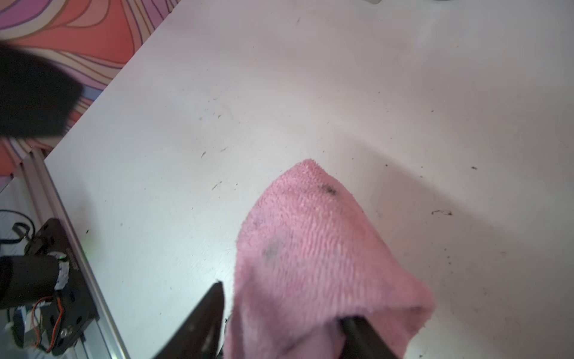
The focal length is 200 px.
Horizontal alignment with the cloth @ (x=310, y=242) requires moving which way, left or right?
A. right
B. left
A
